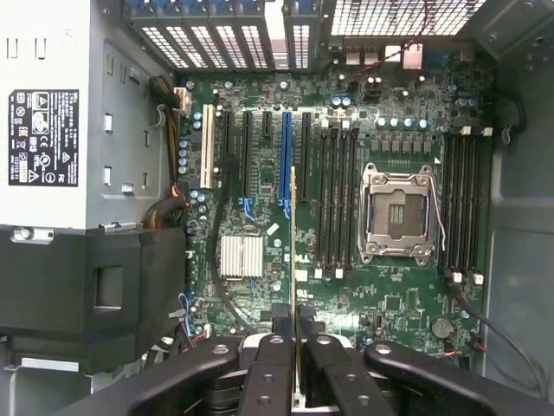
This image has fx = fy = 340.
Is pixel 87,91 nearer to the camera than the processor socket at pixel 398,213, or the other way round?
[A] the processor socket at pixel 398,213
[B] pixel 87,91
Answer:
[B]
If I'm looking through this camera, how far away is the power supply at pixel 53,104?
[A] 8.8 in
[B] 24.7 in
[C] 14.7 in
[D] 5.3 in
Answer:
[A]
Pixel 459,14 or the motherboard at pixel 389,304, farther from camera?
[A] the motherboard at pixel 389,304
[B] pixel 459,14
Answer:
[A]
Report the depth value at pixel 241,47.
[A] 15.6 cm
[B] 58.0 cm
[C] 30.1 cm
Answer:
[C]
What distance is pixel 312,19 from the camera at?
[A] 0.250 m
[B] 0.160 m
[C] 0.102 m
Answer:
[A]
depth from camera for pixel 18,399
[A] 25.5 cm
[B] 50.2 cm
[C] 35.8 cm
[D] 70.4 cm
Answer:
[A]
